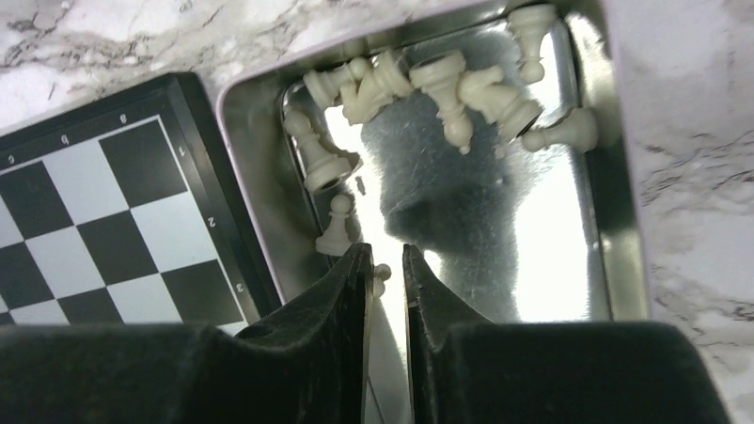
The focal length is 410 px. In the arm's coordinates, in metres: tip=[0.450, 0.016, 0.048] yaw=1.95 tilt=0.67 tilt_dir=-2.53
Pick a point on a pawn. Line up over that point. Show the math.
Pawn: at (333, 243)
Going straight down, the gripper lands at: (400, 230)
Error right in the image ≈ -0.026 m
Error up in the image ≈ -0.003 m
Image right, in the arm's axes = (cos(yaw), sin(yaw)) = (cos(1.95), sin(1.95)) = (-0.370, 0.929)
Image up, in the arm's axes = (-sin(yaw), cos(yaw)) = (-0.929, -0.370)
Move = error right * image right + error up * image up = -0.026 * (-0.370, 0.929) + (-0.003) * (-0.929, -0.370) = (0.012, -0.023) m
New position = tip + move = (0.450, 0.016) + (0.012, -0.023) = (0.462, -0.007) m
Distance to move = sqrt(0.012^2 + (-0.023)^2) = 0.026 m
Already lined up (within 0.02 m)? 0.026 >= 0.02, so no
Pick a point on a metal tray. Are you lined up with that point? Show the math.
Metal tray: at (516, 217)
Going straight down, the gripper lands at: (400, 230)
Error right in the image ≈ 0.048 m
Error up in the image ≈ 0.008 m
Image right, in the arm's axes = (cos(yaw), sin(yaw)) = (cos(1.95), sin(1.95)) = (-0.370, 0.929)
Image up, in the arm's axes = (-sin(yaw), cos(yaw)) = (-0.929, -0.370)
Move = error right * image right + error up * image up = 0.048 * (-0.370, 0.929) + 0.008 * (-0.929, -0.370) = (-0.025, 0.042) m
New position = tip + move = (0.450, 0.016) + (-0.025, 0.042) = (0.425, 0.058) m
Distance to move = sqrt((-0.025)^2 + 0.042^2) = 0.049 m
Lined up (within 0.02 m)? 0.049 >= 0.02, so no
